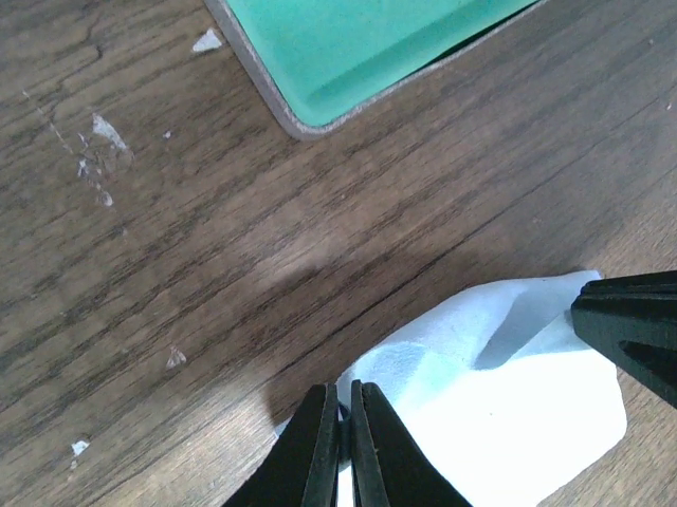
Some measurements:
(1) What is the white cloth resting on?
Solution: A brown wood-grain surface
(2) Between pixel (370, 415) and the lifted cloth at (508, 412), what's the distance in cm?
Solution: They're about 10.3 cm apart.
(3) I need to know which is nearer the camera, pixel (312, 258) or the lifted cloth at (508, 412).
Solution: The nearer one is pixel (312, 258).
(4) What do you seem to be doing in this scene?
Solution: Handling or folding a cloth
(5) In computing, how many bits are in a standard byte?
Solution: Eight
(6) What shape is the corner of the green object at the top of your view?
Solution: Rounded
